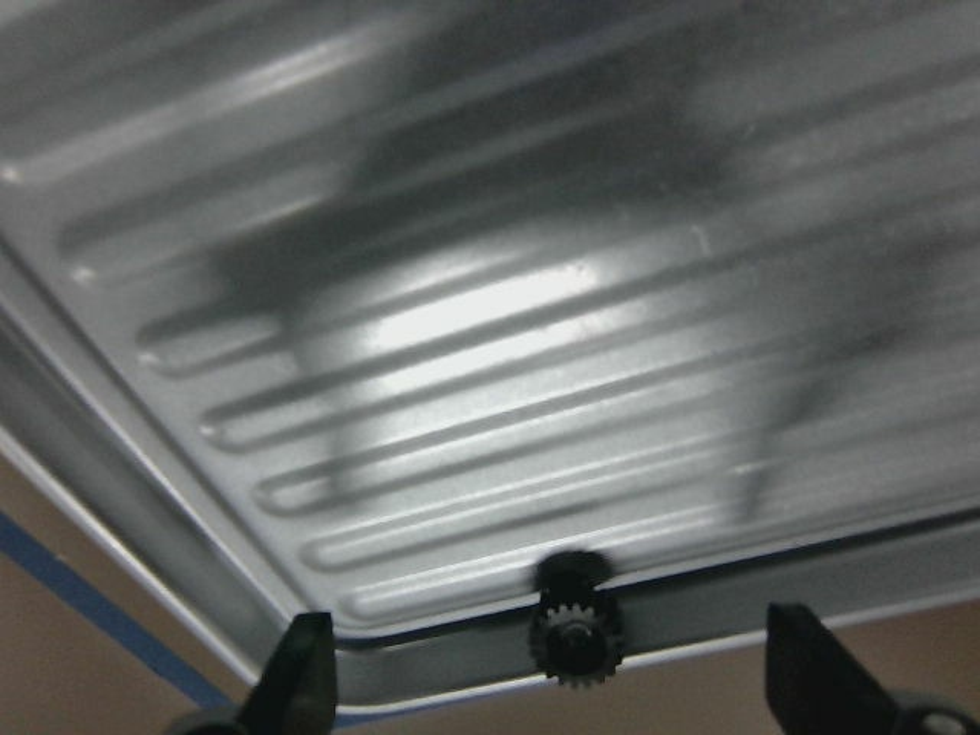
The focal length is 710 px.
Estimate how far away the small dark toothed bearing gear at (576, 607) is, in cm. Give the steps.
Actual span ~ 2.9 cm
Edge pixels: (576, 552), (576, 686)
Apparent span = 686 - 552 = 134 px
Distance from the camera = focal length * actual span / apparent span = 710 * 2.9 / 134 = 15.4 cm
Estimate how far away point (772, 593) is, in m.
0.165
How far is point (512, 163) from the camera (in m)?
0.107
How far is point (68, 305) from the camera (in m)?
0.120
